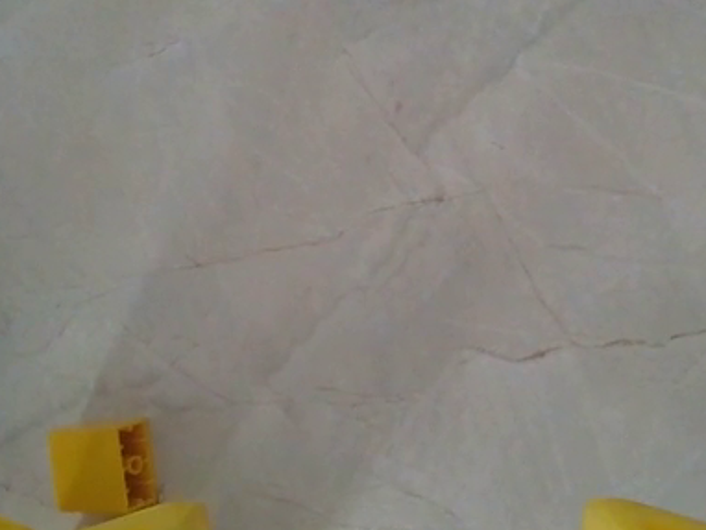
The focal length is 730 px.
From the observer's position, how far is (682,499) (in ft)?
0.612

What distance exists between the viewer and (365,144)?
0.751ft

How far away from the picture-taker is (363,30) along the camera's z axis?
0.747ft

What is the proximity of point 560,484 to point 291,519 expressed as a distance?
0.095m

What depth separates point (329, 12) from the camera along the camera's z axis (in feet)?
0.765

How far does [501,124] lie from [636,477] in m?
0.104

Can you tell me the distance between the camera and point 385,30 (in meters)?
0.224

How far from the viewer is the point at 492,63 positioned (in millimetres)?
208

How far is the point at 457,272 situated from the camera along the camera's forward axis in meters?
0.215

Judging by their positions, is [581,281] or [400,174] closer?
[581,281]

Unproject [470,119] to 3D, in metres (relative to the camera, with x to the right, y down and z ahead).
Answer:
(0.034, -0.043, 0.211)

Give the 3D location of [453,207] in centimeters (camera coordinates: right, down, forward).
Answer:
(3.0, -1.7, 21.5)

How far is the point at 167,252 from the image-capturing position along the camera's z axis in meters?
0.271

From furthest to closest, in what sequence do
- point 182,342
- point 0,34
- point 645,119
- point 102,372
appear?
point 0,34 → point 102,372 → point 182,342 → point 645,119

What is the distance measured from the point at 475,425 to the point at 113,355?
5.87 inches

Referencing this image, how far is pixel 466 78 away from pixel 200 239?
0.366 feet

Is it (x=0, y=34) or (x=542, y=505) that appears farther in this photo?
(x=0, y=34)

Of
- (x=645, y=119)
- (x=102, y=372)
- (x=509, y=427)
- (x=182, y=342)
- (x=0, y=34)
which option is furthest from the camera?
(x=0, y=34)

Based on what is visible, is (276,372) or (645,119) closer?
(645,119)

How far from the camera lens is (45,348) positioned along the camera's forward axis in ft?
1.004

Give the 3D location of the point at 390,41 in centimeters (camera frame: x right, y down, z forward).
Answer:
(1.2, -6.9, 22.3)

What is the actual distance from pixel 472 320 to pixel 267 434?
0.086m

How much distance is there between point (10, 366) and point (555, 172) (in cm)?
24.5
